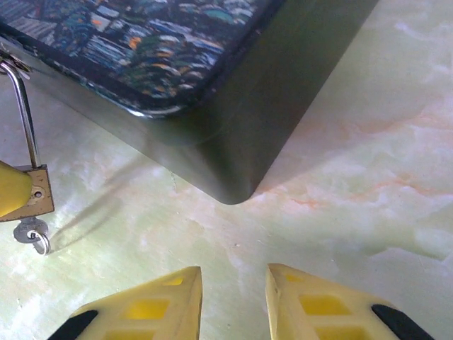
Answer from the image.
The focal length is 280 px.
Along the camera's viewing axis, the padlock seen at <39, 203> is 14 centimetres out.
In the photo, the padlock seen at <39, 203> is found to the left of the gripper.
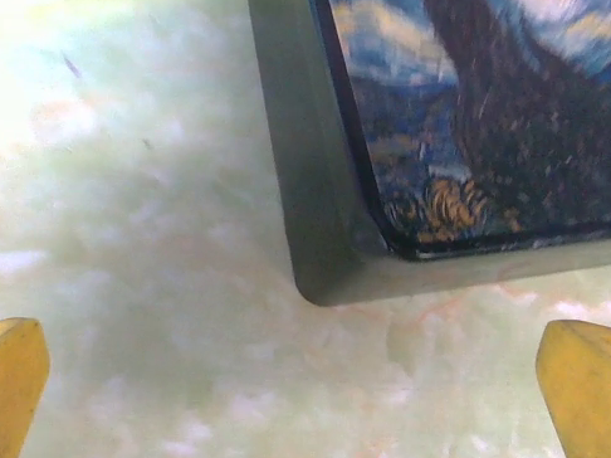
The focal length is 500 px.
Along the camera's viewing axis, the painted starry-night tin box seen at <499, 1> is 17 centimetres out.
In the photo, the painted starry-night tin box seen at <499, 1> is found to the right of the gripper.
